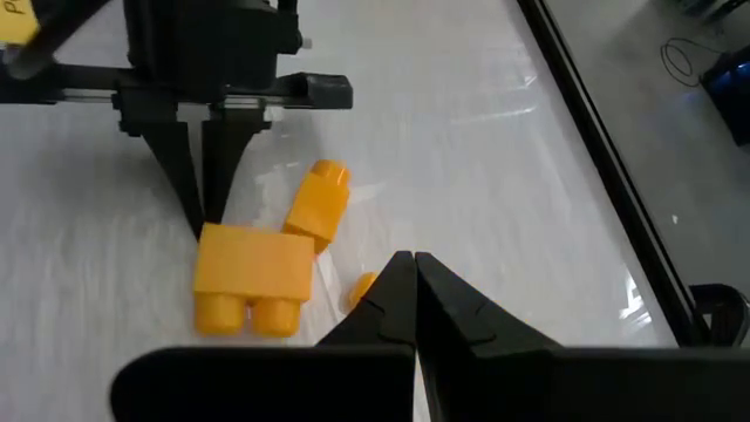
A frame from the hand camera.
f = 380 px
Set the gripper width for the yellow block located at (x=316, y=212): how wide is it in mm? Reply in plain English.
The yellow block located at (x=316, y=212): about 31 millimeters.

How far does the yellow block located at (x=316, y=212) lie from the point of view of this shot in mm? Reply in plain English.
Roughly 235 millimeters.

